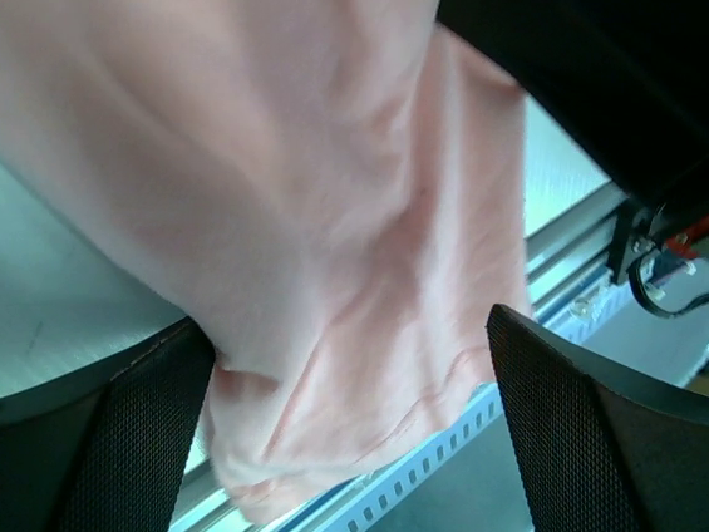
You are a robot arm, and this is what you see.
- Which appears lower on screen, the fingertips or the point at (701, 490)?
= the point at (701, 490)
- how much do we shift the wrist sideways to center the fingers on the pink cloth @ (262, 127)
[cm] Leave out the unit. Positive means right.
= -2.2
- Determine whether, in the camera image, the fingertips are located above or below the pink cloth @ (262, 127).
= below
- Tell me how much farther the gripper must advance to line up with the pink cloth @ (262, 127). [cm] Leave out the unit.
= 2.7
